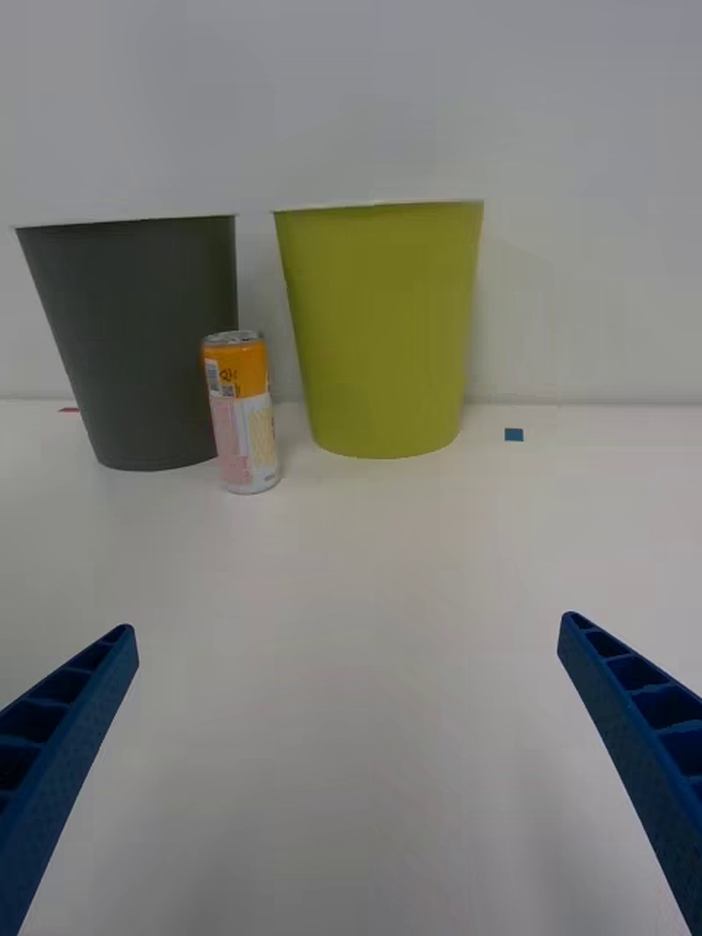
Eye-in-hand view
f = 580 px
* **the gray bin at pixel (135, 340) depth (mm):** 502
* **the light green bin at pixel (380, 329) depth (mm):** 504
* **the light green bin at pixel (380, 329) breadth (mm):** 172
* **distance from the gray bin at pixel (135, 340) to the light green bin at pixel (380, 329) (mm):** 216
